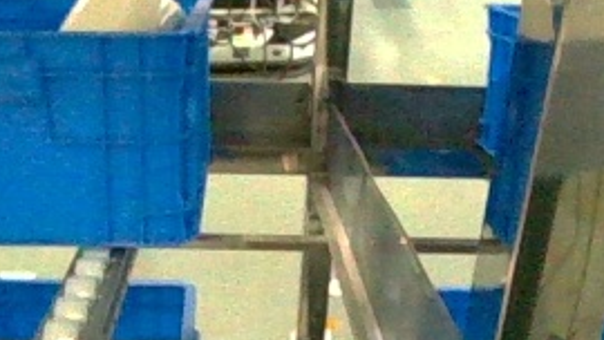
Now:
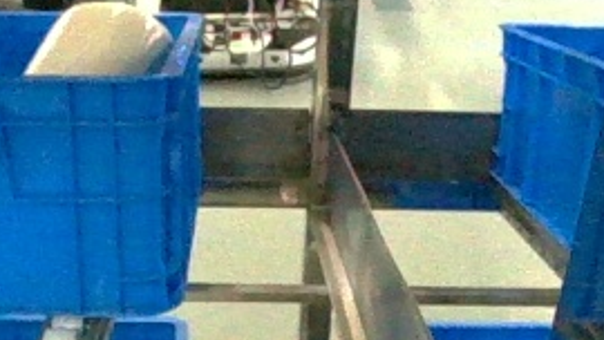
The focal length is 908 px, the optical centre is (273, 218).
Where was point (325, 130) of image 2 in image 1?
[324, 102]
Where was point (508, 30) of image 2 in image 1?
[494, 9]
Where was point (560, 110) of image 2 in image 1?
hidden
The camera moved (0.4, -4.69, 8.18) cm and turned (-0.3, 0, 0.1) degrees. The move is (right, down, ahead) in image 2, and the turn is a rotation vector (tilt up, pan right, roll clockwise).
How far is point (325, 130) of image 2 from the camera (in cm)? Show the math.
Match in image 1: (324, 102)
Lens distortion: small
Without the rotation = (324, 102) rotated by (0.3, 0, -0.1) degrees = (324, 97)
Shift in y = 97 - 130 = -33 px
Pixels from centre = 97 - 218 = -121 px
Depth = (focal length * move down - pixels from centre * move ahead) / shift = (908 * (-4.69) - (-121) * 8.18) / (-33) = (-4258.52 - (-989.78)) / (-33) = -3268.74 / (-33) = 99.1 cm
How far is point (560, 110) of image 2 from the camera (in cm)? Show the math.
Match in image 1: hidden, so can't triangulate
Estimated depth: about 80.2 cm
